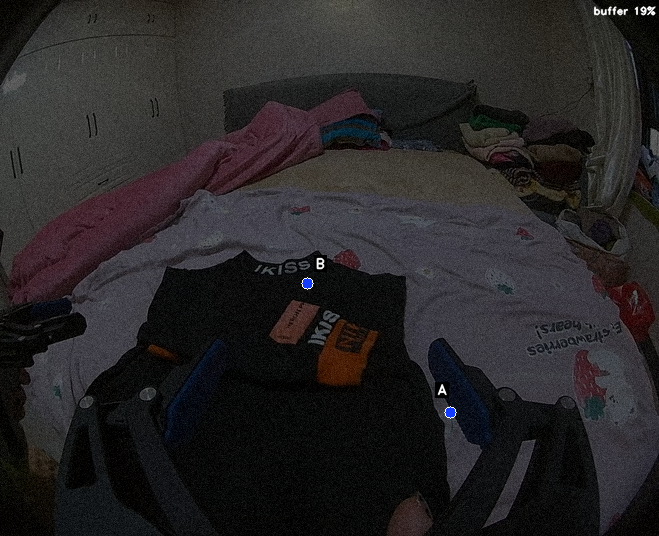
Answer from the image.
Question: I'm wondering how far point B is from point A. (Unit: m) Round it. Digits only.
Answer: 0.26

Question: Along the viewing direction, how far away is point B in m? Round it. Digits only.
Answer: 0.38

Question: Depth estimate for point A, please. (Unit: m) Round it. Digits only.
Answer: 0.20

